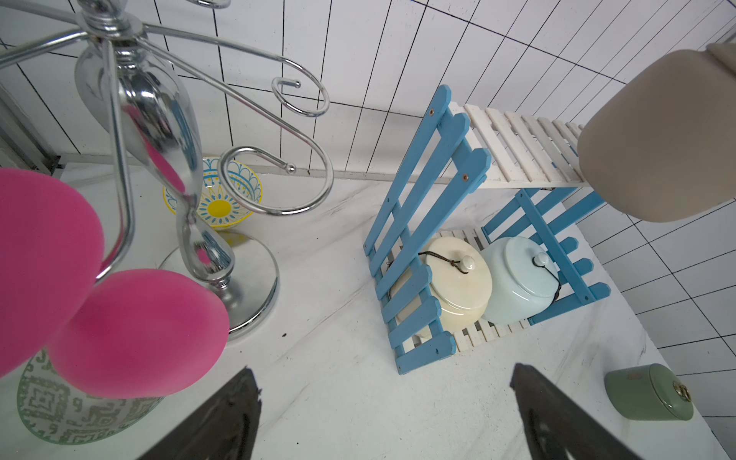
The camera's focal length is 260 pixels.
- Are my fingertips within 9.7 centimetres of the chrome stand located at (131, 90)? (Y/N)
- N
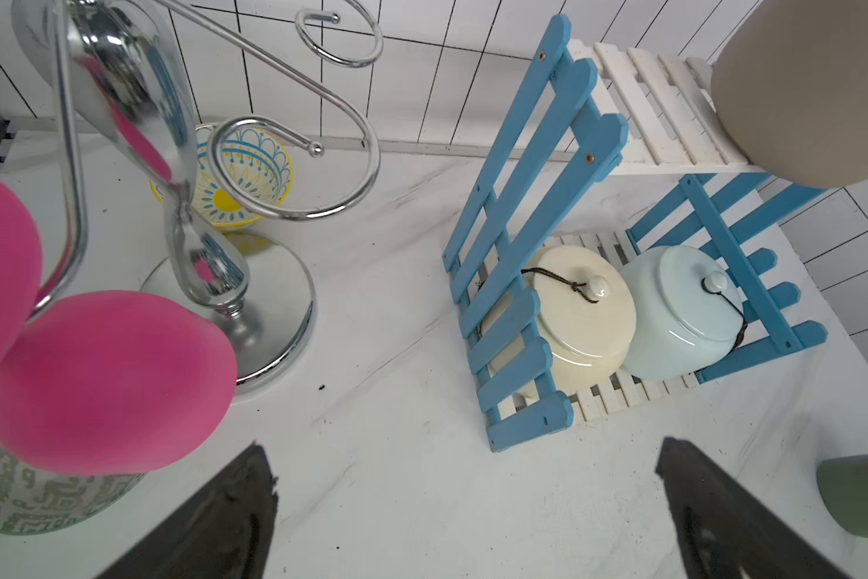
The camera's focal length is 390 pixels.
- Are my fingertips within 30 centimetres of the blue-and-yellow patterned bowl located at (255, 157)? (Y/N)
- N
